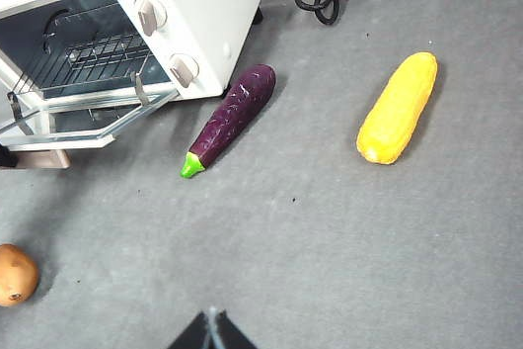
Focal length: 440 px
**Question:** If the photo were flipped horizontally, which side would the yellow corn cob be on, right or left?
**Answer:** left

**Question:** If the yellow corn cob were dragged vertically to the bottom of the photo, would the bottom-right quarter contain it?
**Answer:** yes

